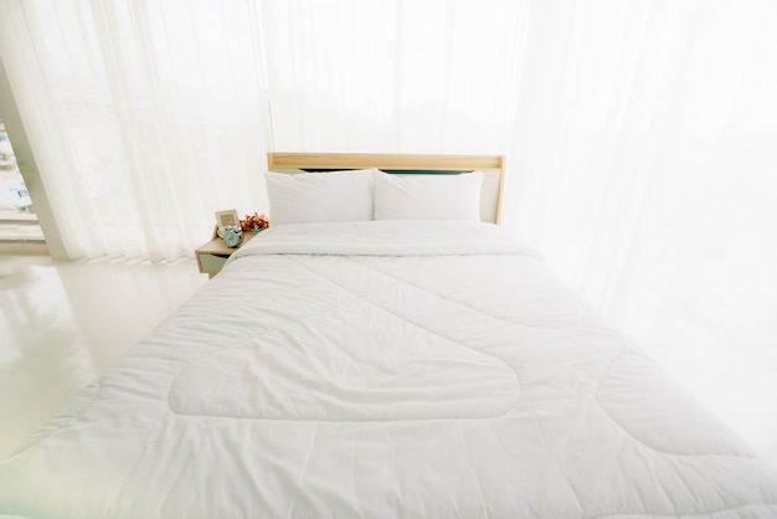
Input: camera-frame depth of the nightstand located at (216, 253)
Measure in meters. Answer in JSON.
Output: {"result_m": 2.60}
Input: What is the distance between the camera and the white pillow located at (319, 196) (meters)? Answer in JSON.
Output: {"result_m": 2.56}
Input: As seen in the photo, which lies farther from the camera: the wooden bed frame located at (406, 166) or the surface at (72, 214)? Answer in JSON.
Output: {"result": "surface at (72, 214)"}
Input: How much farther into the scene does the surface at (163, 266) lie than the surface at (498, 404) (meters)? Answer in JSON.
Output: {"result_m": 2.17}
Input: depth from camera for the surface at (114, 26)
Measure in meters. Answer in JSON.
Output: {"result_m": 2.81}
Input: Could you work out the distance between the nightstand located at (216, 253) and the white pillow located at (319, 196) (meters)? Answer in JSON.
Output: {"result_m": 0.76}
